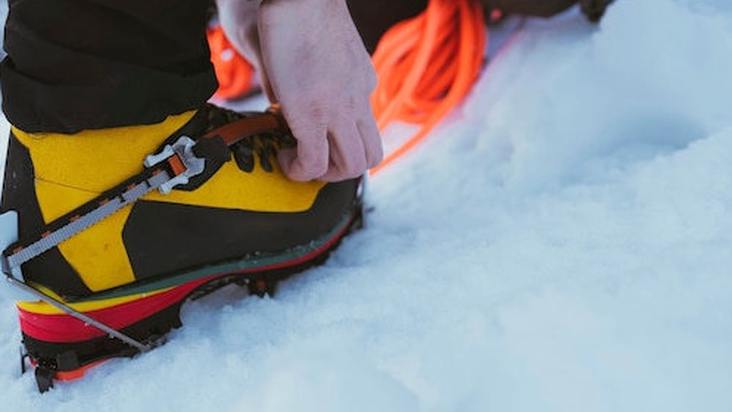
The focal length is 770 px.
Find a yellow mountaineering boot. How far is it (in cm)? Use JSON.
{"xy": [155, 228], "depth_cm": 59.4}
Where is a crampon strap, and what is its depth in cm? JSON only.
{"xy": [127, 193], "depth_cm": 57.5}
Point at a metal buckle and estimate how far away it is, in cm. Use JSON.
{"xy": [183, 156], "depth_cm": 58.8}
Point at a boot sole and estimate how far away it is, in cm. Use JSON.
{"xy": [150, 309], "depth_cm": 60.2}
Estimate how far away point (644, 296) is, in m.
0.496
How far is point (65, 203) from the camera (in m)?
0.574
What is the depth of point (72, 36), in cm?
53.7
